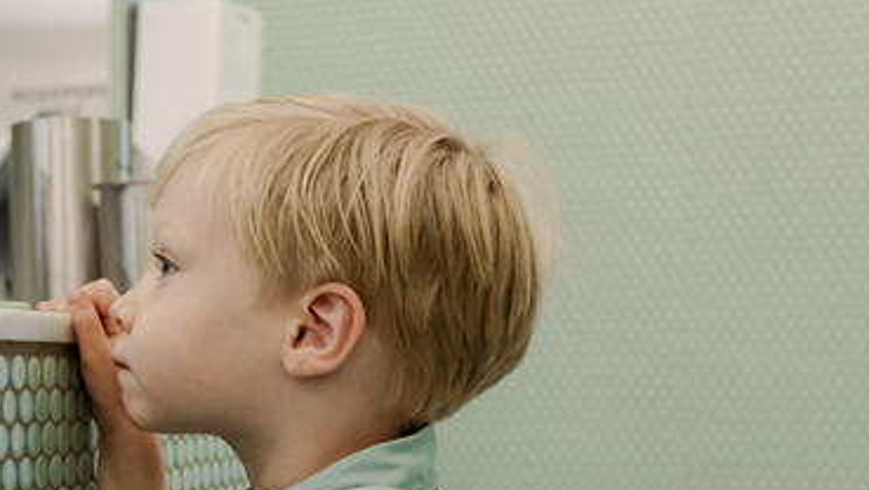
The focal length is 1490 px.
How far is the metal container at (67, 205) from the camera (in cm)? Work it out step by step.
Edge pixels: (67, 112), (64, 297)
True size ≈ 18.3 cm
Size in pixels = √((67 - 64)² + (297 - 112)²) = 185 px
Distance = focal length × true size / size in pixels = 1490 × 18.3 / 185 = 147.4 cm
